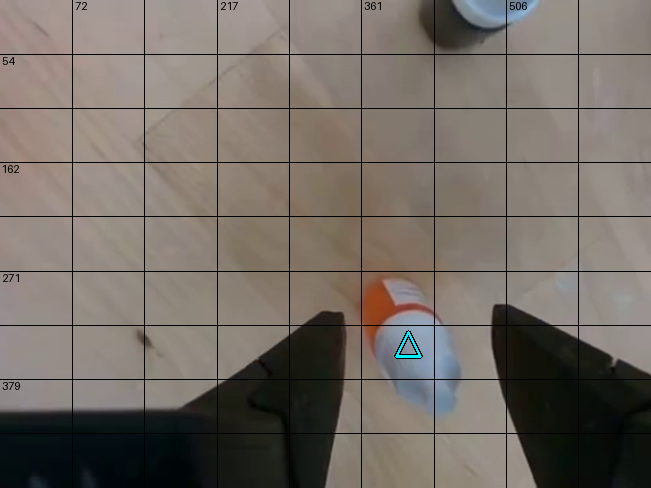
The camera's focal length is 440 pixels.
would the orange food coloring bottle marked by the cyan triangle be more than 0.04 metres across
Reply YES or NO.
NO
